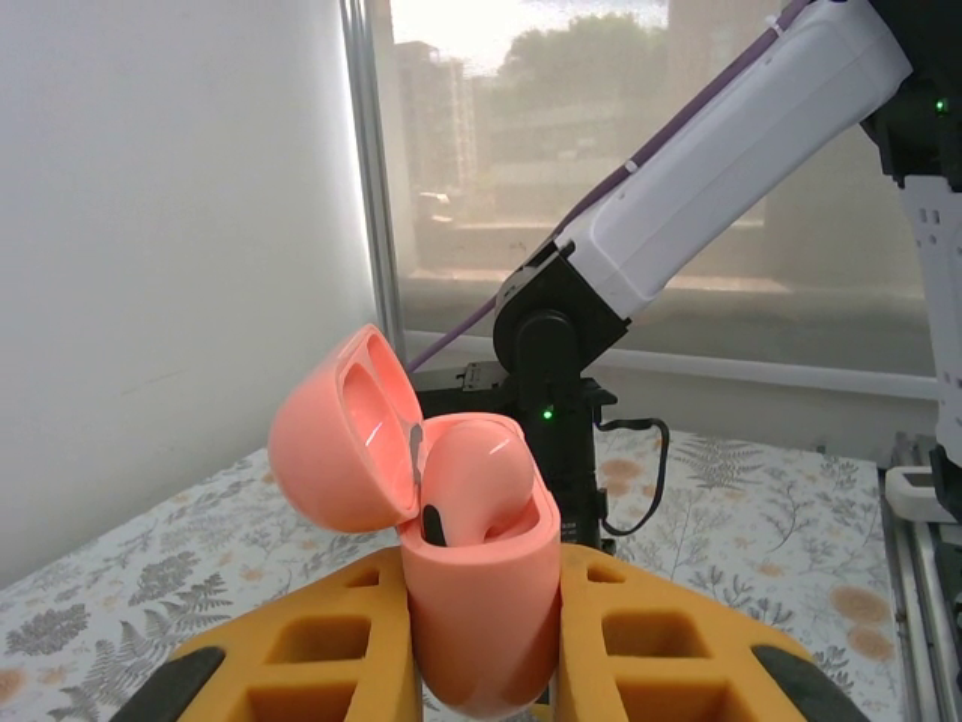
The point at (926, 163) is 13.0 inches above the table.
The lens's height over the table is 13.7 inches.
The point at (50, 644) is 0.0 inches above the table.
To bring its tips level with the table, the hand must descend 11.2 inches.
